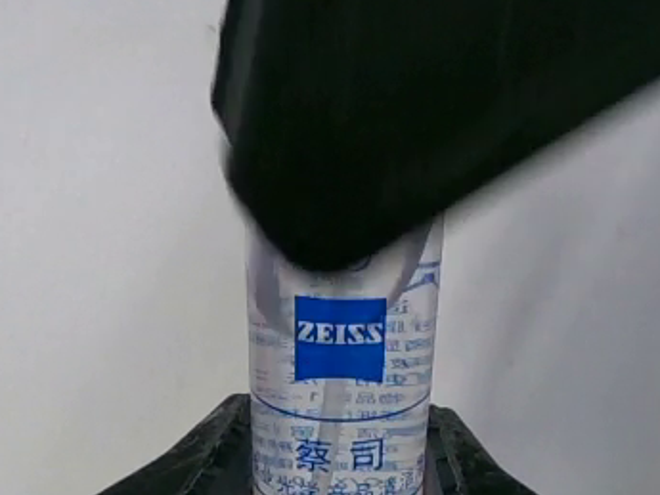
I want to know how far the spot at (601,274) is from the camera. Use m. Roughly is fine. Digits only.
0.39
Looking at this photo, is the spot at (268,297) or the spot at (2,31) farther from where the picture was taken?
spot at (2,31)
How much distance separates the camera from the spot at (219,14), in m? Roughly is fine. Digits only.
0.51
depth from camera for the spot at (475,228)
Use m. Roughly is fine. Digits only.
0.41
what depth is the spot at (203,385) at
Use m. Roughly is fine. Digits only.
0.38
